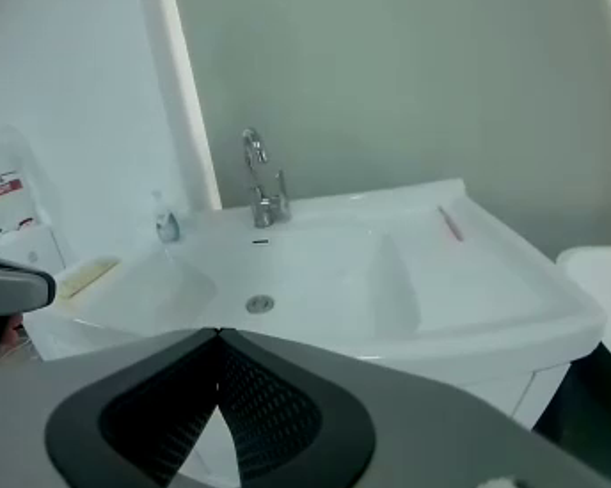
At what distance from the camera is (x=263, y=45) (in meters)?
0.671

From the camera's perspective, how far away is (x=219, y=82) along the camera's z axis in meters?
0.738

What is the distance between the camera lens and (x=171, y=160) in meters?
0.711

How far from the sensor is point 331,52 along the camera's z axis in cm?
66.4

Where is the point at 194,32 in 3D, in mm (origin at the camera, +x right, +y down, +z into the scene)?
(-330, -704, 668)

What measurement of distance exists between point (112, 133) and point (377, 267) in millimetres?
908

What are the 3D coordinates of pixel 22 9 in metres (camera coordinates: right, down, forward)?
(-1.230, -1.078, 0.478)

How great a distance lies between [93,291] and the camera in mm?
483

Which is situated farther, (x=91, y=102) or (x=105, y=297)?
(x=91, y=102)

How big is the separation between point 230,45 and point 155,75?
0.857ft

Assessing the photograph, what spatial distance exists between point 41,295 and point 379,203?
67.7cm

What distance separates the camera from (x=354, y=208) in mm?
688

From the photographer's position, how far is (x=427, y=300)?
0.385 m

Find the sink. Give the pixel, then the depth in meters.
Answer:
[329, 268], 0.649 meters

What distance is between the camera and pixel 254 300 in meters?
0.642

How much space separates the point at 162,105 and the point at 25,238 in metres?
1.044

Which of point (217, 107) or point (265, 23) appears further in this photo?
point (217, 107)
